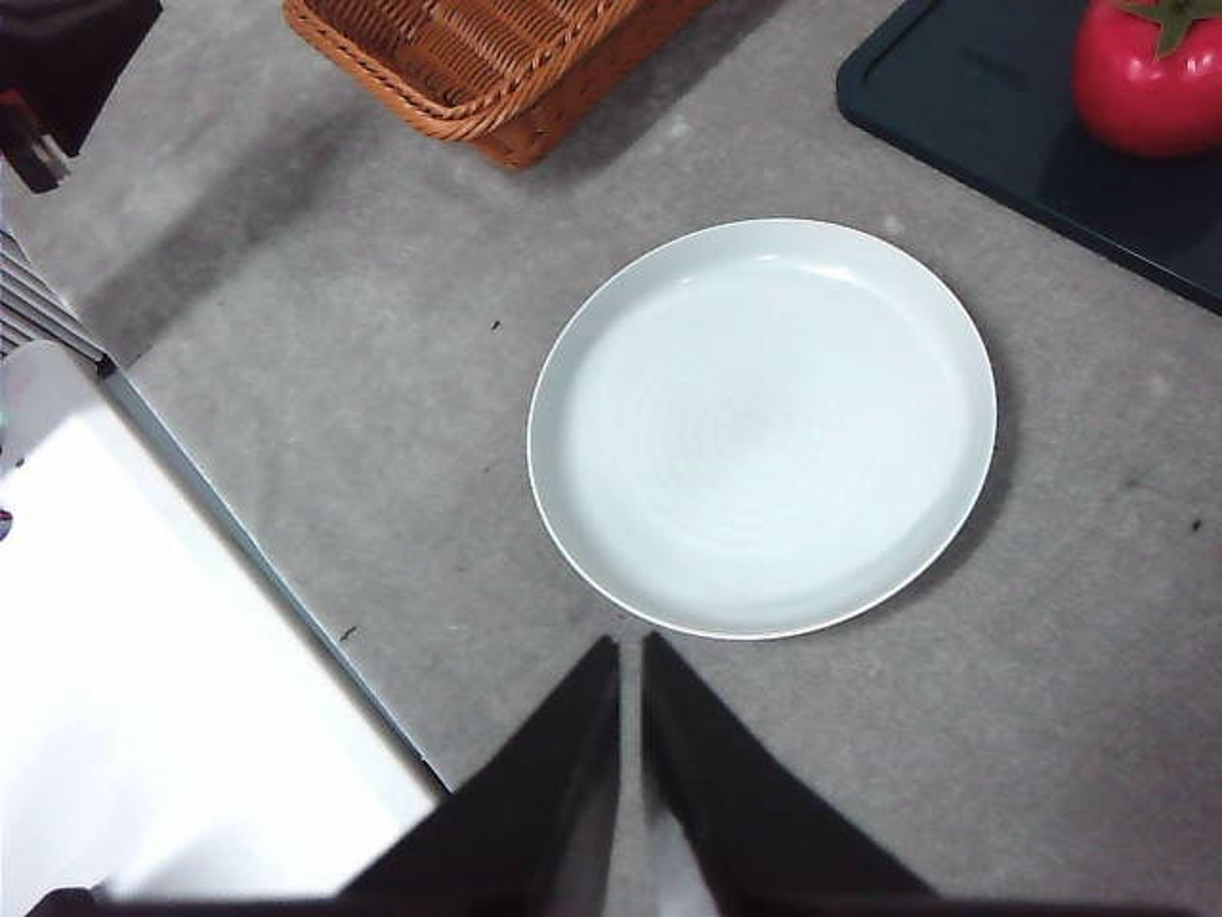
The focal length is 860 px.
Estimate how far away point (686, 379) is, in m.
0.373
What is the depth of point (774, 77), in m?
0.434
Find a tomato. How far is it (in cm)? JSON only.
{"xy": [1148, 73], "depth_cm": 31.7}
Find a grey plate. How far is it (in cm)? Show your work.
Location: (766, 421)
Endpoints: (527, 428), (997, 428)
Size in the image = 997 − 527 = 470 px
True size ≈ 18.5 cm
Depth = focal length × true size ÷ size in the image = 860 × 18.5 ÷ 470 = 33.9 cm
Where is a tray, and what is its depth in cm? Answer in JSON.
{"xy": [993, 96], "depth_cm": 39.0}
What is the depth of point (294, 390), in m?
0.435
